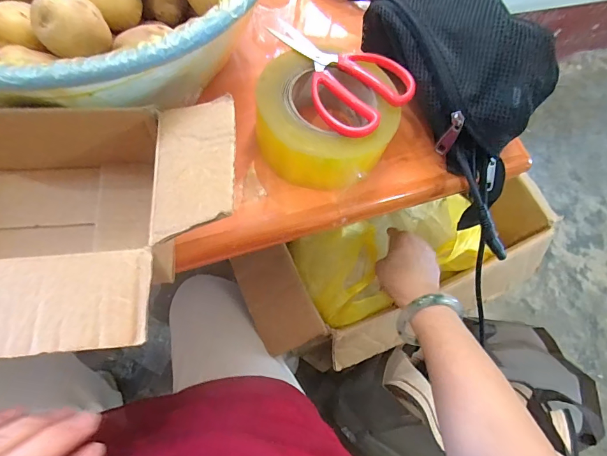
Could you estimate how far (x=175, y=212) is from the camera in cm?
23.5

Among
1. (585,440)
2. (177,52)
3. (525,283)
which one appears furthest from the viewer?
(525,283)

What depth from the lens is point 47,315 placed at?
20.4 centimetres

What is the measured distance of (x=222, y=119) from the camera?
0.257 meters

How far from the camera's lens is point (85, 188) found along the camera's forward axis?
30.7 cm

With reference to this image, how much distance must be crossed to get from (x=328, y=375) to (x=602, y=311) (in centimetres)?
80.7

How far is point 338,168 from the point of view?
30.9cm

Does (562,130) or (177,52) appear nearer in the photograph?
(177,52)

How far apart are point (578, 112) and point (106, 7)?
5.038 feet

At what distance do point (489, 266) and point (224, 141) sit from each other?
1.397 feet

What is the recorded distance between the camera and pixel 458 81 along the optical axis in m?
0.329

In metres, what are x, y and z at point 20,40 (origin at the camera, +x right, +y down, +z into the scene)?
(-0.200, -0.132, 0.268)

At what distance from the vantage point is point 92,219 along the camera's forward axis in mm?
295

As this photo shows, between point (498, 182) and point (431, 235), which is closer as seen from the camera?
point (498, 182)

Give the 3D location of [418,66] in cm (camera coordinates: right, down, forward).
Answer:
(10.3, -14.4, 34.0)

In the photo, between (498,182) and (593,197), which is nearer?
(498,182)

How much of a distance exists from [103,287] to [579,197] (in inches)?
57.20

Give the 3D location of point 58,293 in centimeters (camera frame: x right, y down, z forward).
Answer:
(-13.5, 3.6, 21.0)

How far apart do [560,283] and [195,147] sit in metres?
1.186

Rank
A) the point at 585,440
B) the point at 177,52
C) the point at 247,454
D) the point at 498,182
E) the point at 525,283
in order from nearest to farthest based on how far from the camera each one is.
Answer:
the point at 177,52 < the point at 247,454 < the point at 498,182 < the point at 585,440 < the point at 525,283

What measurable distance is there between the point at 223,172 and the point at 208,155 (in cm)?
2.2

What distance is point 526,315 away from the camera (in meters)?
1.045

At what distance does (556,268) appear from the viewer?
43.75 inches
